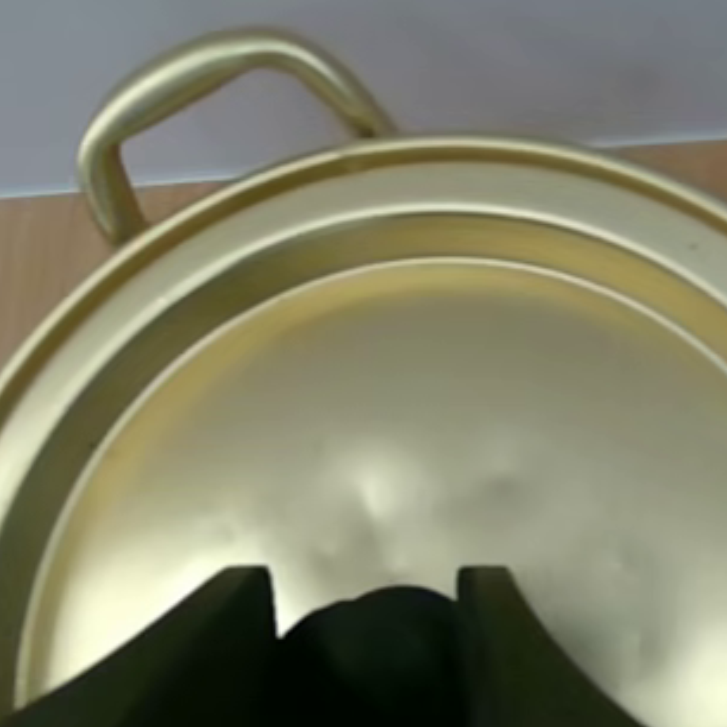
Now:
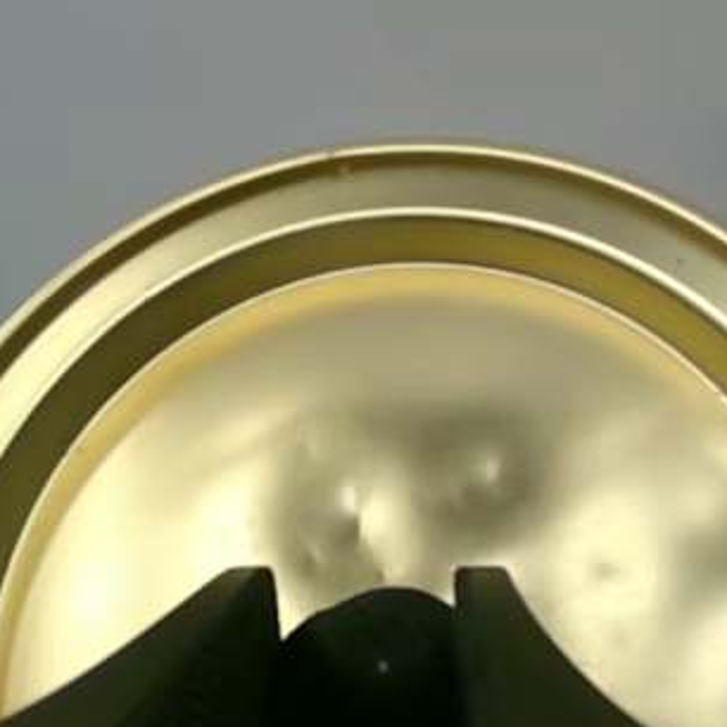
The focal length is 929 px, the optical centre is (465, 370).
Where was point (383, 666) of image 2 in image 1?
moved
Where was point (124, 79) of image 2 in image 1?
out of view
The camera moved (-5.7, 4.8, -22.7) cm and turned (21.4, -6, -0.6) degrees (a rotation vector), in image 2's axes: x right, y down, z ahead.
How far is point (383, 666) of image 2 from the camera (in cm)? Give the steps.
Match in image 1: it moved, so can't triangulate
Depth by eye ≈ 11.3 cm
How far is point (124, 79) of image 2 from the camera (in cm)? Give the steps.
Match in image 1: out of view, so can't triangulate
Depth by eye ≈ 34.6 cm
